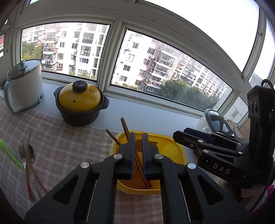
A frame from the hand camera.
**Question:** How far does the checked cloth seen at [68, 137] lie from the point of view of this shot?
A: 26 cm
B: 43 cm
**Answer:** A

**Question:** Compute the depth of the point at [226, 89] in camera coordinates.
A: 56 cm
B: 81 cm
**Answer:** A

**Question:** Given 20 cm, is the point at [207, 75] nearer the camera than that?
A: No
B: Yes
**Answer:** A

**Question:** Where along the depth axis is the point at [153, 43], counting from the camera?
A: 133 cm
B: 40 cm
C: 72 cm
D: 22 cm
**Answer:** B

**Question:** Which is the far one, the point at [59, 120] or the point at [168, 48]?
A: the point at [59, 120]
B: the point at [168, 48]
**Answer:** B

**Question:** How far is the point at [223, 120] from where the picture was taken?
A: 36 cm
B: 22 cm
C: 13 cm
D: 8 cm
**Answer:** A

